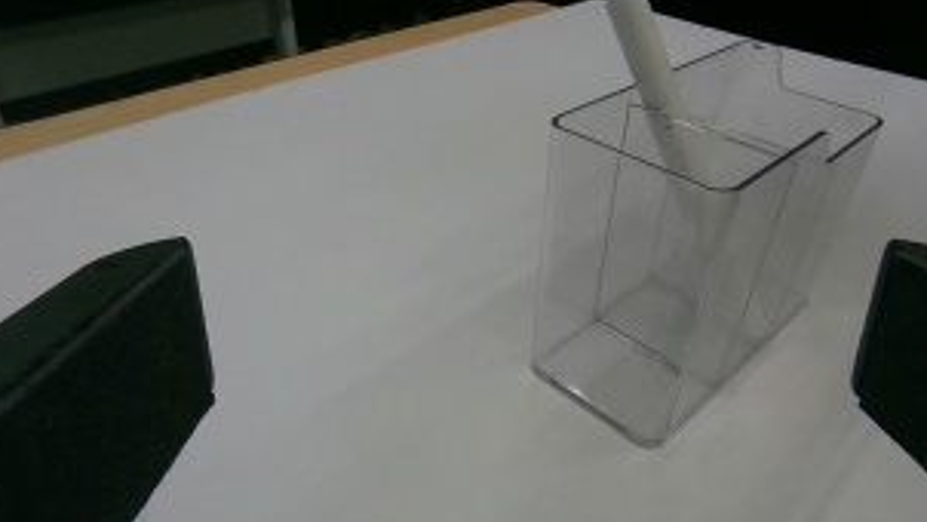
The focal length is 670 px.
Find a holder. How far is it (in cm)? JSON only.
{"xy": [692, 274], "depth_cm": 19.2}
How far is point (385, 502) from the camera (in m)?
0.21
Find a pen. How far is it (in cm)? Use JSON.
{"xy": [652, 69], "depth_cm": 21.9}
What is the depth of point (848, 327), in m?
0.29
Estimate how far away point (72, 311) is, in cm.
6.6
